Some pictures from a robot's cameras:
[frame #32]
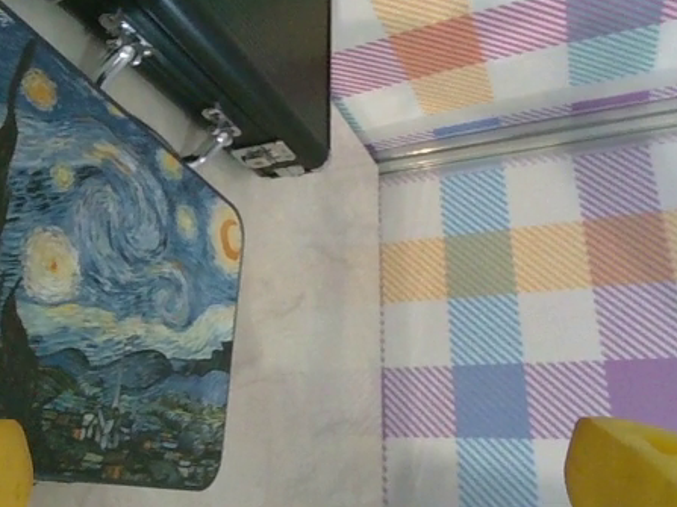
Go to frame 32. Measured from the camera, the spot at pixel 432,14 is 600mm away.
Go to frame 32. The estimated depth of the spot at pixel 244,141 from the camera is 402mm.
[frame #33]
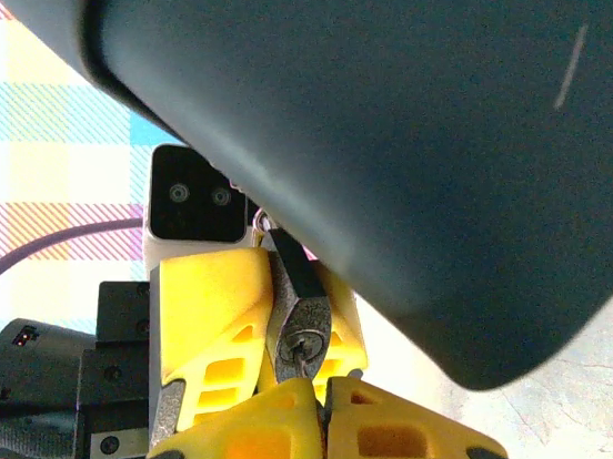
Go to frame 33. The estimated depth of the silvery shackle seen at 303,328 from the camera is 103mm.
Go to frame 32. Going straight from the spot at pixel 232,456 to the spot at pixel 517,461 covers 438mm.
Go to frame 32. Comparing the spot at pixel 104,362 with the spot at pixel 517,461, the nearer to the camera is the spot at pixel 104,362.
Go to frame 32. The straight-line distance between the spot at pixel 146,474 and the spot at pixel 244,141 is 249mm.
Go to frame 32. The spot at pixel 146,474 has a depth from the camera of 207mm.
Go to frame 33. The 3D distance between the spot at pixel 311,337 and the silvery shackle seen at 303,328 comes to 4mm.
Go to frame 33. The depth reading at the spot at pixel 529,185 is 45mm.
